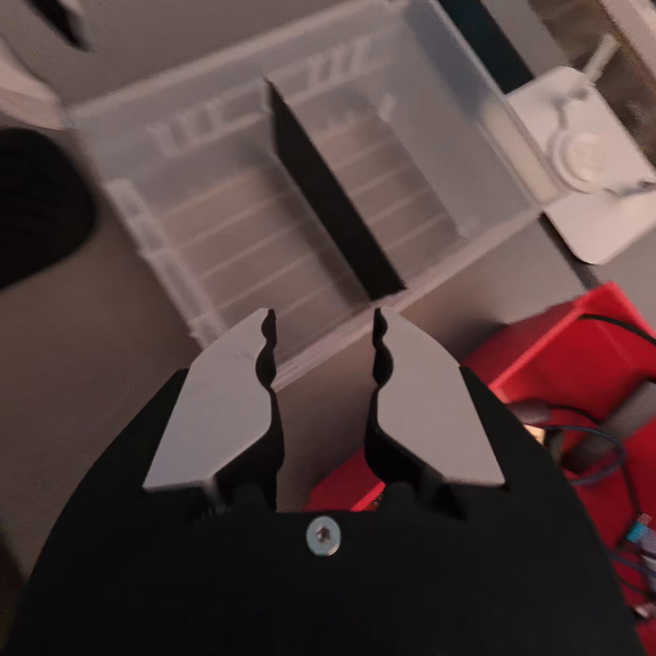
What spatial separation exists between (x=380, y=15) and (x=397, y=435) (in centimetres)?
32.8

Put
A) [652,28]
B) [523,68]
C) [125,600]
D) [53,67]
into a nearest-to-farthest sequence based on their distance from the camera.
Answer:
[125,600] < [652,28] < [53,67] < [523,68]

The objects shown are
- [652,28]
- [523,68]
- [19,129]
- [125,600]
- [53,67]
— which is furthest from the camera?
[523,68]

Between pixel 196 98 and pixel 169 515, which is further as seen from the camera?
pixel 196 98

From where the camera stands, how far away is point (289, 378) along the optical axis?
184 mm

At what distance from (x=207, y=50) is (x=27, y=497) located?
447 mm

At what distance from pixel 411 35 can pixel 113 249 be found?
0.33 metres

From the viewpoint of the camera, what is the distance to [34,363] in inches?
9.80

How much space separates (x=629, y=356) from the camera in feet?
0.78

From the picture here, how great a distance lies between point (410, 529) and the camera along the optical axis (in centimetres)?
5.1

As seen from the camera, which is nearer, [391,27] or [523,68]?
[391,27]

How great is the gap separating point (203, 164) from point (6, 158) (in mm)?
162

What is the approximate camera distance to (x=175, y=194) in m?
0.28

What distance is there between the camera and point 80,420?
0.25 metres

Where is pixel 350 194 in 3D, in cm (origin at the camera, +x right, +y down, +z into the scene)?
(2.4, -14.1, 31.3)

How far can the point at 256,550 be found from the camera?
48 mm

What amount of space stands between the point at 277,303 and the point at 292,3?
347mm

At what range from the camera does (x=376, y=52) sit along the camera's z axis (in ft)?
0.89

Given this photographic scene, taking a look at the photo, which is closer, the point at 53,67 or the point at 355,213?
the point at 355,213

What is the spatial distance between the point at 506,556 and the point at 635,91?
7.422 feet

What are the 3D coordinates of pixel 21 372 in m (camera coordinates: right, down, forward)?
(-0.254, 0.037, 0.246)

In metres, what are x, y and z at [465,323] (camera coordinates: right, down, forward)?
(0.145, -0.006, 0.312)

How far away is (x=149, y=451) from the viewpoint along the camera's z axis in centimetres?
6.8
